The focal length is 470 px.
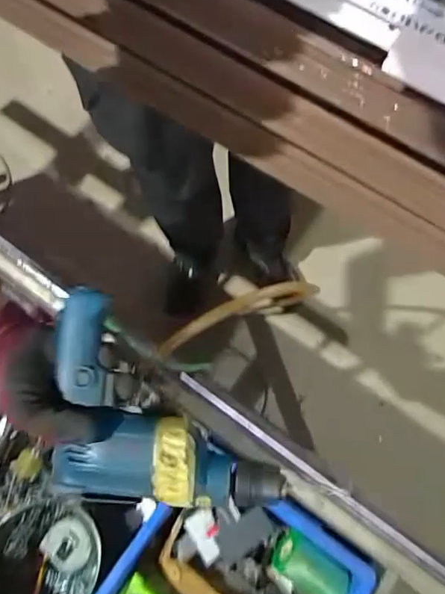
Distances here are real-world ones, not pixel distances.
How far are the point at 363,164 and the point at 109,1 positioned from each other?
0.29 m

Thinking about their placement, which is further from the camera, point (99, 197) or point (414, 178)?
point (99, 197)

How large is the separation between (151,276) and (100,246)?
0.612 feet

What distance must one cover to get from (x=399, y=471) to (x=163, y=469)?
982mm

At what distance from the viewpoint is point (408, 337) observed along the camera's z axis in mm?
1293

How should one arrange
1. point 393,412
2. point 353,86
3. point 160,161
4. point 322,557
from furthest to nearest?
1. point 393,412
2. point 160,161
3. point 322,557
4. point 353,86

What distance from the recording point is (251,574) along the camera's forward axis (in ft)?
1.94

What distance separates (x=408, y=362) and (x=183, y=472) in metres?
1.04

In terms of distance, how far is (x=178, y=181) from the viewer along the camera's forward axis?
2.453ft

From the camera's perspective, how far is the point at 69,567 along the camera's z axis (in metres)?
0.62

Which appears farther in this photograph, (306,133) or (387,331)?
(387,331)

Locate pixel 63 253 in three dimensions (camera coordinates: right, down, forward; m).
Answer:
(-0.483, -0.132, 1.453)

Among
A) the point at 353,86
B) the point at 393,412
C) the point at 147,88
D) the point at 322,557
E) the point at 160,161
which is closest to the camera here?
the point at 353,86

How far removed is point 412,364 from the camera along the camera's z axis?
1.27 meters

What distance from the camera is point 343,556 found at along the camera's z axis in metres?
0.59

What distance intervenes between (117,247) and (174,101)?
3.464ft

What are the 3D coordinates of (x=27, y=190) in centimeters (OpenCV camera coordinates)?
(-59.4, -32.3, 145.2)

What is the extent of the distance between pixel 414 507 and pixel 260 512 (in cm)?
70.0

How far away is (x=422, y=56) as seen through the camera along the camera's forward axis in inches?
11.69

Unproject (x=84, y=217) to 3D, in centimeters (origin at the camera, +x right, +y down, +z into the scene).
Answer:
(-43.7, -25.2, 151.1)

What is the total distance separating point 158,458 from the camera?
0.39 metres

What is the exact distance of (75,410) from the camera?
0.39 metres

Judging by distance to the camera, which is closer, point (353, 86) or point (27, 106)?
point (353, 86)
